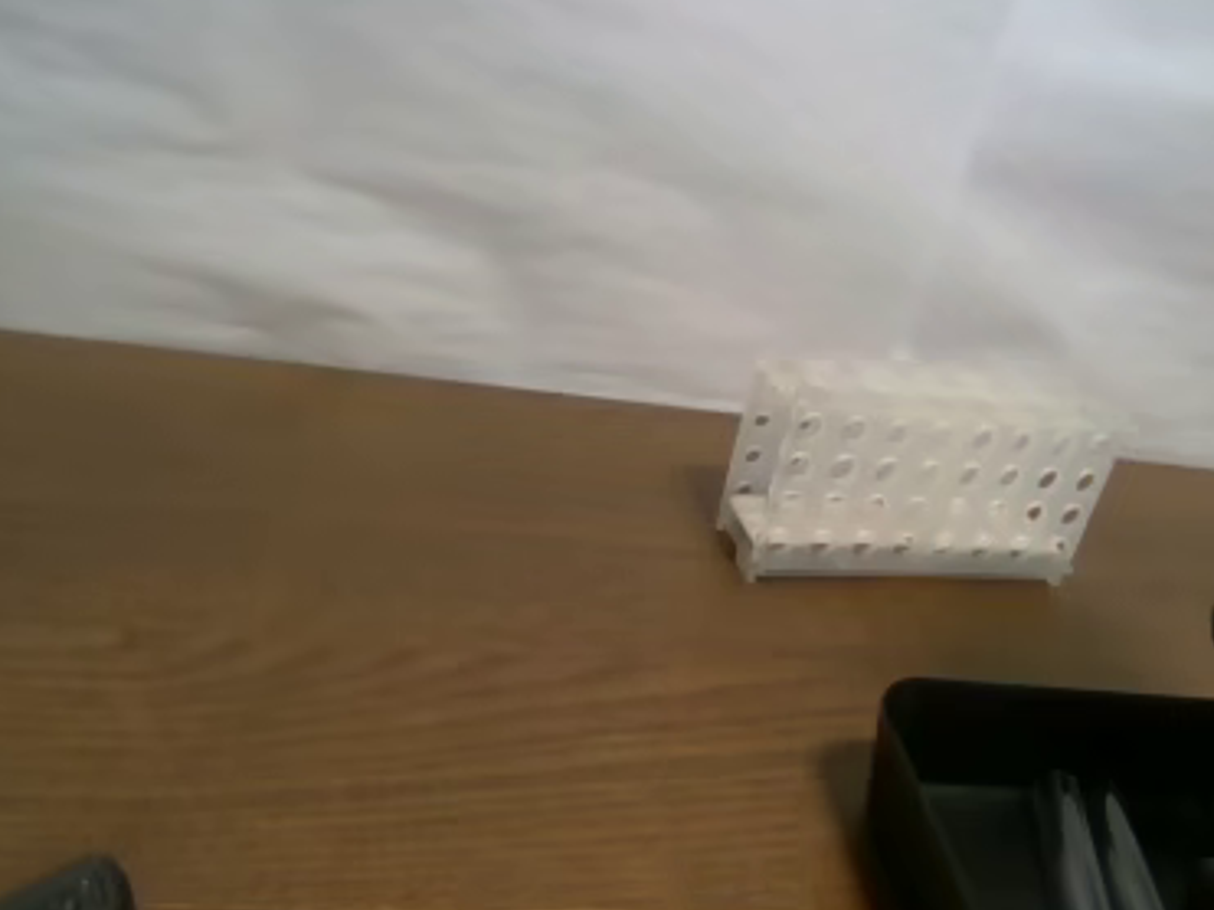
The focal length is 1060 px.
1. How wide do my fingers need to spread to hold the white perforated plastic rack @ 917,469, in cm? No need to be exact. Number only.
10
